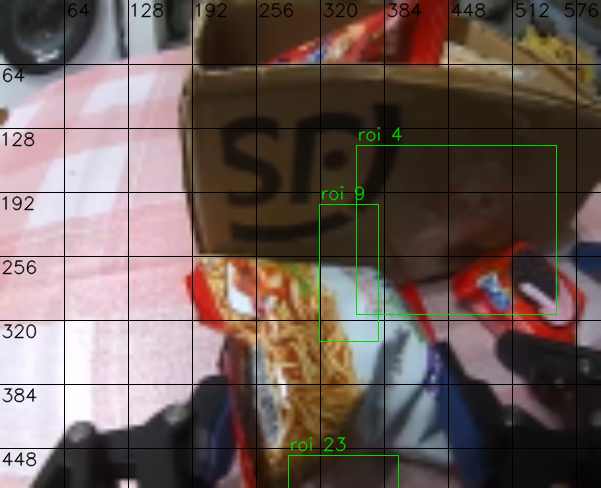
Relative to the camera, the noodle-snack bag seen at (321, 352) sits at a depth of 10.0 centimetres.
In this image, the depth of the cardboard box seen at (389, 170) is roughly 11.5 centimetres.
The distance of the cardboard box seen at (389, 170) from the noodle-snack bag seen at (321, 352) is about 6.4 centimetres.
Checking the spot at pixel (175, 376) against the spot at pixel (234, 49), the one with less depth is the spot at pixel (175, 376).
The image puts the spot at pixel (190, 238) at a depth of 21.8 centimetres.
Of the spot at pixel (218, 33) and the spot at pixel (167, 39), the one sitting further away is the spot at pixel (167, 39).
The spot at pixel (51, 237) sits 21.4 centimetres from the camera.
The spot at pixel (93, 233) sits 21.8 centimetres from the camera.
